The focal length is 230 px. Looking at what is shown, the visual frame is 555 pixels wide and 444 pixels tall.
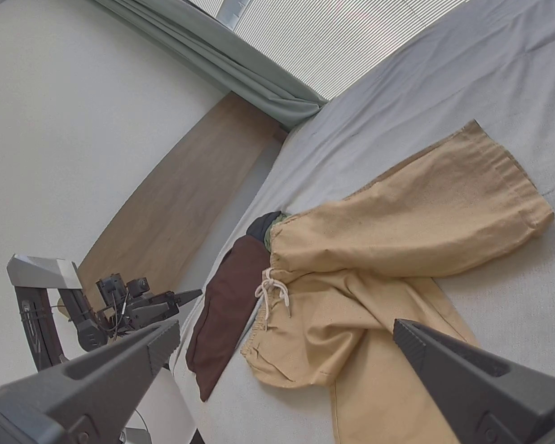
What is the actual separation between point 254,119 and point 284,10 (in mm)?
658

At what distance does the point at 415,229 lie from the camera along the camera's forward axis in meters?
0.272

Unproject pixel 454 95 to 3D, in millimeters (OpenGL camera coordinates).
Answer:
(348, 244, -346)

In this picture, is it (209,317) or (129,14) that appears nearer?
(209,317)

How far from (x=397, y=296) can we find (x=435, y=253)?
0.068 meters

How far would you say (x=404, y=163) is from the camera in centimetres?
36.8

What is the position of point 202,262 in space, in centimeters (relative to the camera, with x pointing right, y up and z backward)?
(-34.5, -18.9, -104.3)

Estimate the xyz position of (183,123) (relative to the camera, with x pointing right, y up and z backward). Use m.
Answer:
(-0.521, 0.536, -1.170)

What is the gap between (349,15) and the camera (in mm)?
833

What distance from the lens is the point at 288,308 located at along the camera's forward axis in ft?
1.322

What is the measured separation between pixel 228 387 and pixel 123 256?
28.99 inches

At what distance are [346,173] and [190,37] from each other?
1241 millimetres

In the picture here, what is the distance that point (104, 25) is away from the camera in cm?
99.0

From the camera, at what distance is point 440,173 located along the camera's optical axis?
0.920ft

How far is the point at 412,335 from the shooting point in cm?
7.6

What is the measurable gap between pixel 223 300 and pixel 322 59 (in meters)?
1.235

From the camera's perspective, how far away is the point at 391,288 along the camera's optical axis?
25.5 centimetres

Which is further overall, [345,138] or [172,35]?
[172,35]

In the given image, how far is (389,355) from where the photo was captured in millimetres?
220

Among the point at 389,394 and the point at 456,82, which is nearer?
the point at 389,394

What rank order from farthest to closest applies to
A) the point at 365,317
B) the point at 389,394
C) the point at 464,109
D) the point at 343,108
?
the point at 343,108 > the point at 464,109 > the point at 365,317 > the point at 389,394

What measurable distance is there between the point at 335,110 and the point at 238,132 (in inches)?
23.43

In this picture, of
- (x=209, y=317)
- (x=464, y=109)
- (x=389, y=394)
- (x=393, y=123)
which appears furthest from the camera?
(x=209, y=317)
